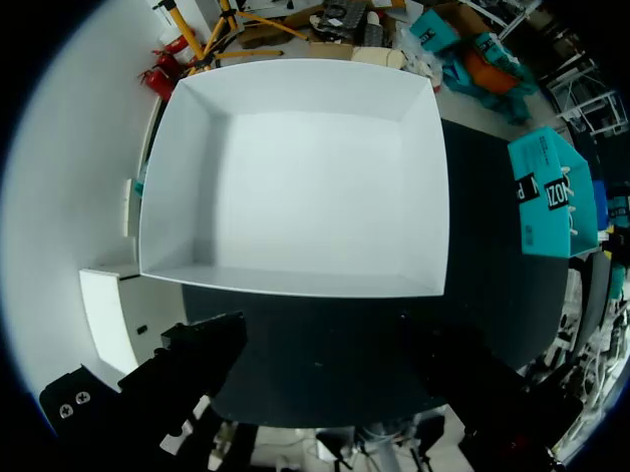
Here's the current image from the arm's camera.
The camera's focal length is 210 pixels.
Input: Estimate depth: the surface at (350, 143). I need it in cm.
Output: 34.6
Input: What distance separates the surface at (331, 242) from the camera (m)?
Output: 0.344
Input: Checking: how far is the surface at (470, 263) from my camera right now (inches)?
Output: 13.4
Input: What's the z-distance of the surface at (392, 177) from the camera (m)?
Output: 0.345
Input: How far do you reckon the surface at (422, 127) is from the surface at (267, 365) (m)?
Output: 0.482
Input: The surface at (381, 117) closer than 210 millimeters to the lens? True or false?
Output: false
